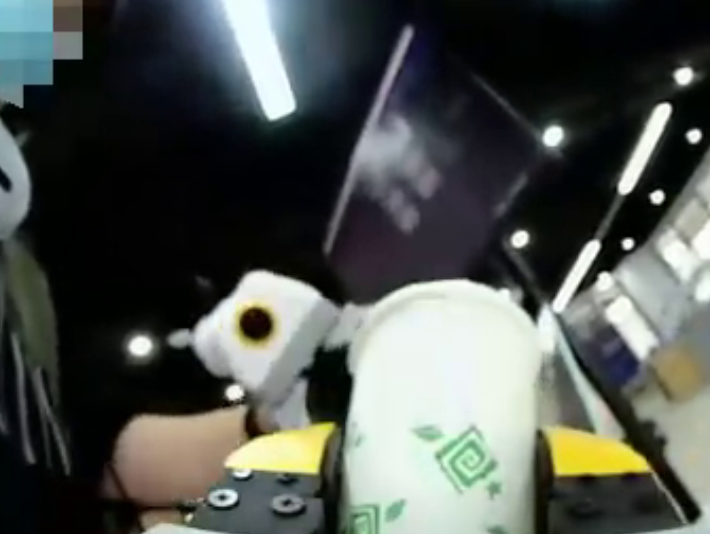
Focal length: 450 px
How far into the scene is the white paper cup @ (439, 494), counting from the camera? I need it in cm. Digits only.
8.6
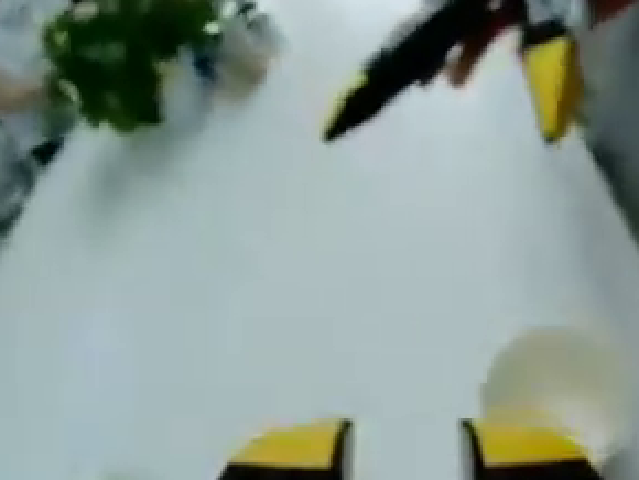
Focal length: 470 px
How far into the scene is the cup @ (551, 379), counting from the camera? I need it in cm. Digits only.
18.9
